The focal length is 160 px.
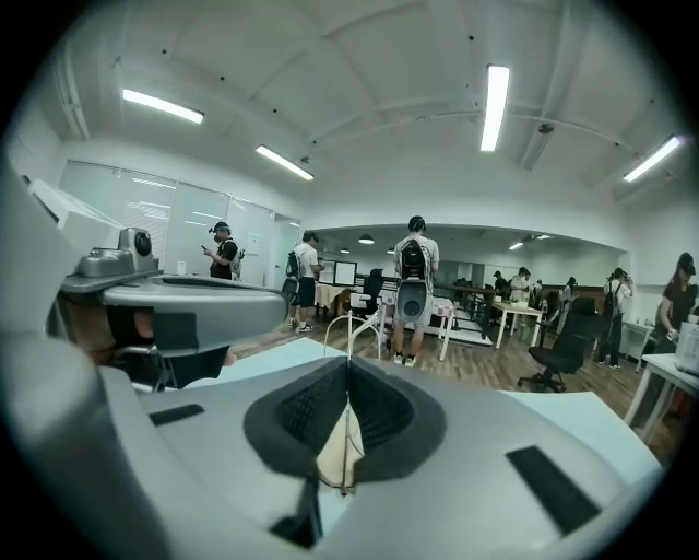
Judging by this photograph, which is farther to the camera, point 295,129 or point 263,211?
point 263,211

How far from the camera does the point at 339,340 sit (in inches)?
93.47

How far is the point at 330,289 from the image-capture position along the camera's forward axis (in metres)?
2.875

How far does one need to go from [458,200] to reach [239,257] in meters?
3.798

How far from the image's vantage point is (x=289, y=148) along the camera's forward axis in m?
2.849

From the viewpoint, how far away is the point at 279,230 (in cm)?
398.2

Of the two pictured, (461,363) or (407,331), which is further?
(407,331)

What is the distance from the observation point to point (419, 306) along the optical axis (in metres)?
1.625

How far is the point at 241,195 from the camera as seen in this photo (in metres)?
2.905

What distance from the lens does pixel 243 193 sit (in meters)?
2.909

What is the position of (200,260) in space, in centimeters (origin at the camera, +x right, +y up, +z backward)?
(-271.5, 31.2, -243.7)

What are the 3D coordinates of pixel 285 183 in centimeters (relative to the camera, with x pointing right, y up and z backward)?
(-158.7, 240.7, -372.6)

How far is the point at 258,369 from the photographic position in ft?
1.405

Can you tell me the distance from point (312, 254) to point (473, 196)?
3.046 meters

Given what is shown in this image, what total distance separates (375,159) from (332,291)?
3059mm

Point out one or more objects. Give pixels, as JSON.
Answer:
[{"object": "glasses", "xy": [350, 328]}]

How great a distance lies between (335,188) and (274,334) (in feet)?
11.982

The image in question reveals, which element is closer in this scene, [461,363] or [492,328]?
[461,363]
